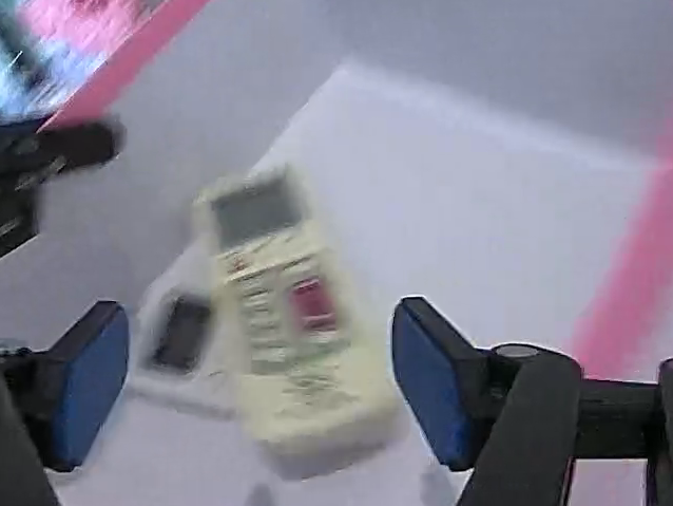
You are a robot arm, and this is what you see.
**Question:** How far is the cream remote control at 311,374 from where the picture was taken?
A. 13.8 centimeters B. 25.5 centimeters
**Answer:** B

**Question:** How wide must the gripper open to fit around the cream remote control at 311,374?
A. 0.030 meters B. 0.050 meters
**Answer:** B

